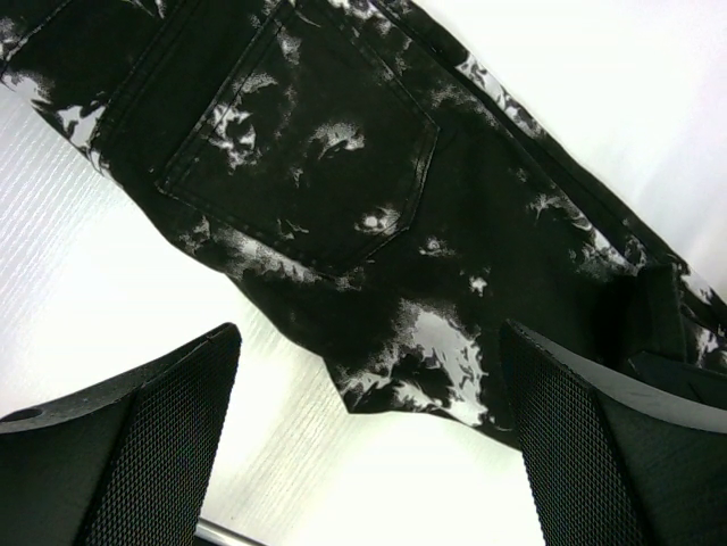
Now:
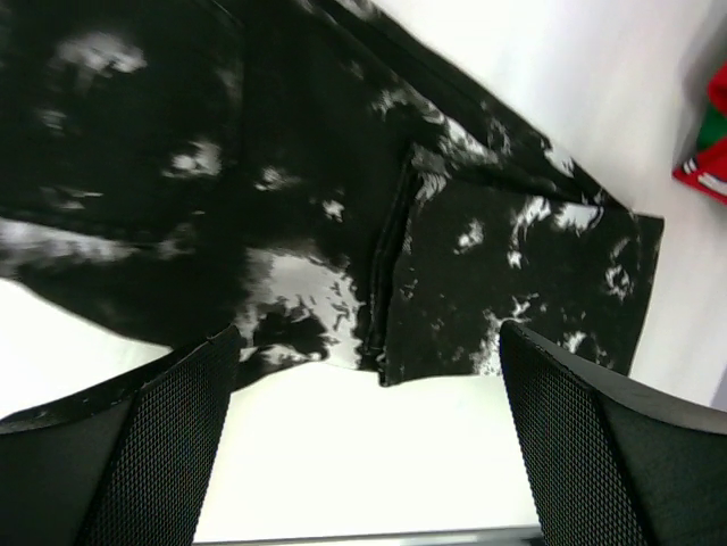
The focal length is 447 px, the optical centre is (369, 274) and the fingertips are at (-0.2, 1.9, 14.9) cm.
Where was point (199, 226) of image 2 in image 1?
[369, 272]
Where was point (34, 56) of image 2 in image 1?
[299, 132]
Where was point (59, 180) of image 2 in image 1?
[288, 216]
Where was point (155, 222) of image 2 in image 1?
[338, 261]
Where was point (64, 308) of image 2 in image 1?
[262, 309]
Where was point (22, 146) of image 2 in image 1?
[273, 188]
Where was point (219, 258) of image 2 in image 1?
[379, 300]
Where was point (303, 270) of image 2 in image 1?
[441, 328]
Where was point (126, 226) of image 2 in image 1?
[318, 259]
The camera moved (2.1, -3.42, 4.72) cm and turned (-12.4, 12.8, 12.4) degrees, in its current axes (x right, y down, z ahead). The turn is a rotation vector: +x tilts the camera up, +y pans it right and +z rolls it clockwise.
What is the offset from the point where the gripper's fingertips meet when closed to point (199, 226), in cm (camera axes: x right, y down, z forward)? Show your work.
Same point in image 1: (369, 272)
Lens distortion: small
Without the rotation = (369, 272) rotated by (12.4, -12.8, -12.4) degrees = (255, 184)
Shift in x = 255 - 199 = 56 px
Pixels from centre = 255 - 369 = -114 px
Depth = (focal length * move right - pixels from centre * move ahead) / shift = (447 * 2.1 - (-114) * 4.72) / 56 = (938.7 - (-538.08)) / 56 = 1476.78 / 56 = 26.4 cm
Right of the camera = (x - centre x) * depth / focal length = (199 - 369) * 26.4 / 447 = -10.0 cm
Down from the camera = (y - centre y) * depth / focal length = (226 - 274) * 26.4 / 447 = -2.8 cm
Offset = (right, down, depth) - fingertips = (-10.0, -2.8, 26.4) - (-0.2, 1.9, 14.9) = (-9.8, -4.7, 11.5) cm
Would the fingertips close on that exact spot? no
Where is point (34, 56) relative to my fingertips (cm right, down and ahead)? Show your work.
Same point in image 1: (299, 132)
Lens distortion: small
Without the rotation = (299, 132) rotated by (12.4, -12.8, -12.4) degrees = (132, 35)
Shift in x = 132 - 34 = 98 px
Pixels from centre = 132 - 369 = -237 px
Depth = (focal length * move right - pixels from centre * move ahead) / shift = (447 * 2.1 - (-237) * 4.72) / 98 = (938.7 - (-1118.64)) / 98 = 2057.34 / 98 = 21.0 cm
Right of the camera ≈ -16.0 cm
Down from the camera ≈ -10.4 cm
Offset = (right, down, depth) - fingertips = (-16.0, -10.4, 21.0) - (-0.2, 1.9, 14.9) = (-15.8, -12.3, 6.1) cm
Would the fingertips close on that exact spot? no
